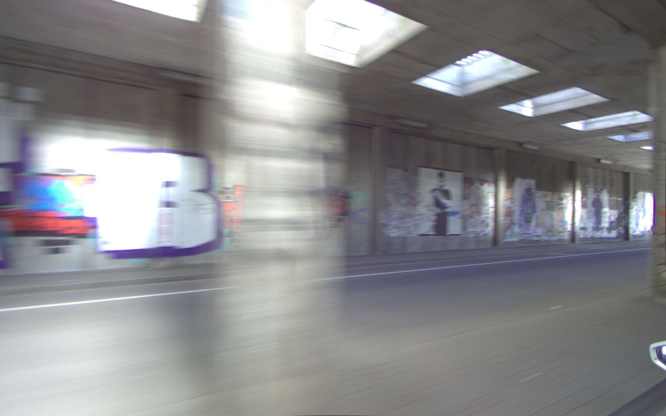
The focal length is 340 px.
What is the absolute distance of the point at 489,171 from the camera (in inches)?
635

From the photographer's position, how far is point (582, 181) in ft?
68.3

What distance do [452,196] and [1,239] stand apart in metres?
14.5

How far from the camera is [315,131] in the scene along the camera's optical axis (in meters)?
1.98

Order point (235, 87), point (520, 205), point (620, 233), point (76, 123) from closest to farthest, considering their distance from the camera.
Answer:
point (235, 87), point (76, 123), point (520, 205), point (620, 233)

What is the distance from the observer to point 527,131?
15.0m

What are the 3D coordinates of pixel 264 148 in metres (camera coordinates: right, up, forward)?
(-0.36, 0.31, 1.75)

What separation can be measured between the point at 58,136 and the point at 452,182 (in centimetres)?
1347

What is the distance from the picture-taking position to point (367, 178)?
1253cm

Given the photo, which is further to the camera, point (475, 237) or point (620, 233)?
point (620, 233)

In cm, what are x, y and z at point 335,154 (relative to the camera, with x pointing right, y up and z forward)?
(1, 186, 1182)

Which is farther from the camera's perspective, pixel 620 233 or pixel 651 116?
pixel 620 233

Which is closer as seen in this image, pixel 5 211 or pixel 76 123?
pixel 5 211

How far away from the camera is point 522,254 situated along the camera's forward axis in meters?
13.3

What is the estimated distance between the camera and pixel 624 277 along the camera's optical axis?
8.30 metres

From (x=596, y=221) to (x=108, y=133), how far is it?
2602 centimetres

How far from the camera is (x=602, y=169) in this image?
22.0 metres

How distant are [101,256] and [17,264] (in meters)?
1.55

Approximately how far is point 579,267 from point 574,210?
1193cm

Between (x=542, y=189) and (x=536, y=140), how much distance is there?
9.54 feet

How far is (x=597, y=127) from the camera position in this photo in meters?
13.9

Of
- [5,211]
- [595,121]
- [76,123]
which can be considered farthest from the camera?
[595,121]

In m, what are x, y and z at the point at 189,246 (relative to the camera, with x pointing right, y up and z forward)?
(-4.04, -0.96, 9.45)
